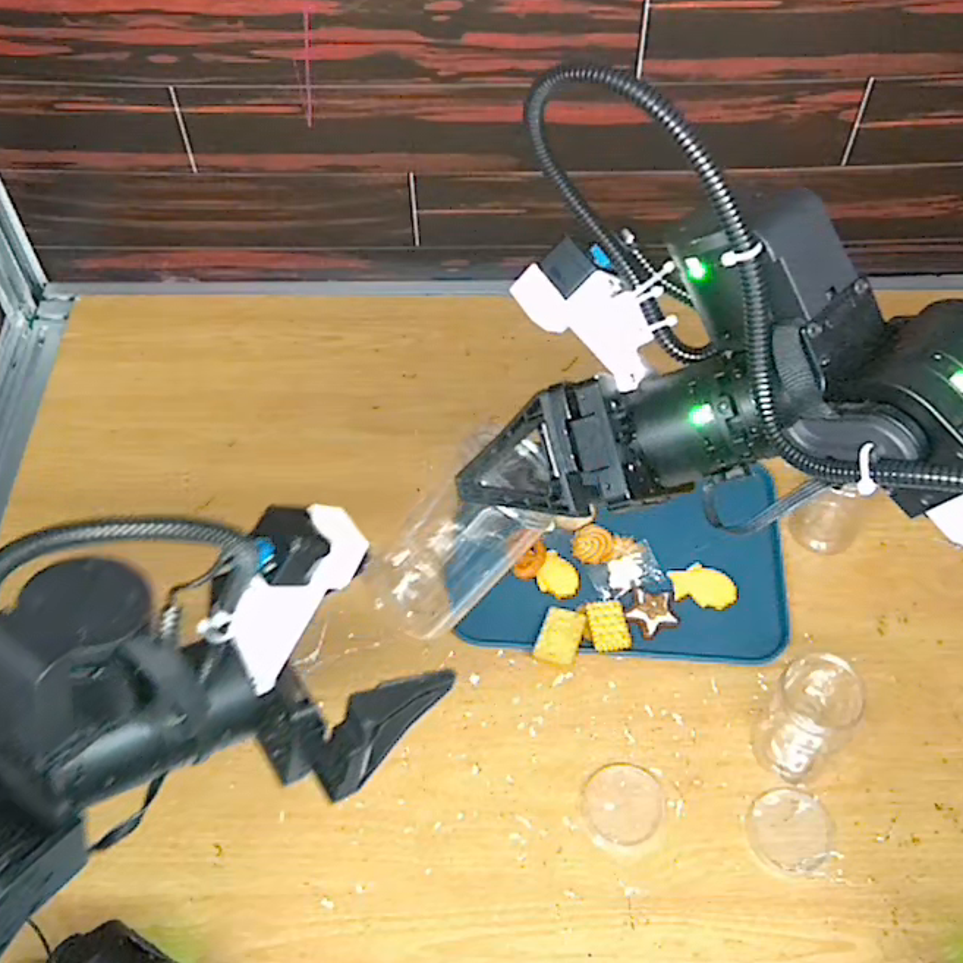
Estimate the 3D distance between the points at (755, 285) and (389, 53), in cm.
64.2
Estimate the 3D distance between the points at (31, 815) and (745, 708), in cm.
60.4
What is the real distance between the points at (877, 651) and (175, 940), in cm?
61.9
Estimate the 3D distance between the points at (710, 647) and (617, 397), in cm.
48.8
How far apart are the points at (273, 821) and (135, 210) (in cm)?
65.7
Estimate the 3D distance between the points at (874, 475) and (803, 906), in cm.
52.5
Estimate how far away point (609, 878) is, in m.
0.829
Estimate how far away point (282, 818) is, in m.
0.859
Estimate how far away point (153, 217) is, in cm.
118.2
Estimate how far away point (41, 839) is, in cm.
46.1
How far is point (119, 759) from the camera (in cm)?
50.5
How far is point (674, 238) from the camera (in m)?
0.493
